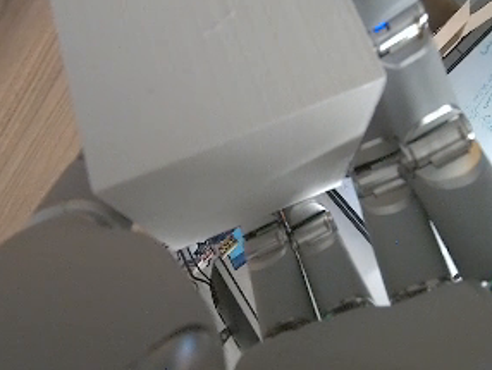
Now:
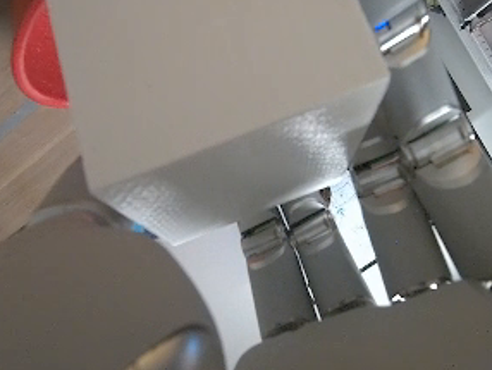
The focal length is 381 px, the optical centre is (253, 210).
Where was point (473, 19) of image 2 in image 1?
out of view
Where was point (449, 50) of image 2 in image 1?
out of view
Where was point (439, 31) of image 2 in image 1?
out of view
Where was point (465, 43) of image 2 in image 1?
out of view
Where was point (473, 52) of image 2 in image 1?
out of view
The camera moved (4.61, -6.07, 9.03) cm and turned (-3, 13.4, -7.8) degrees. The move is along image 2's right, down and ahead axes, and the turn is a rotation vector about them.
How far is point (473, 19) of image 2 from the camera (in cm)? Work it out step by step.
In image 1: out of view, so can't triangulate
Depth by eye ≈ 190.5 cm
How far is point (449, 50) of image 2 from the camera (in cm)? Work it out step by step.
In image 1: out of view, so can't triangulate
Depth by eye ≈ 207.7 cm
